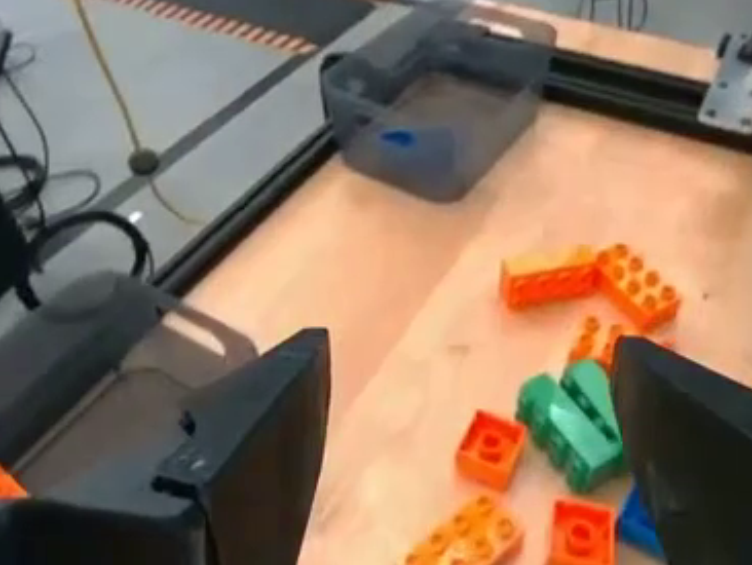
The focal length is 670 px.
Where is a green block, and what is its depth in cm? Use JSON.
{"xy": [580, 448], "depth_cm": 36.8}
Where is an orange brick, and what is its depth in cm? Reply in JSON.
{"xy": [475, 541], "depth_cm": 34.4}
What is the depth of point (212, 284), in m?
0.505
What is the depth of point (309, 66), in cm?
242.6
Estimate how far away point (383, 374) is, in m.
0.444
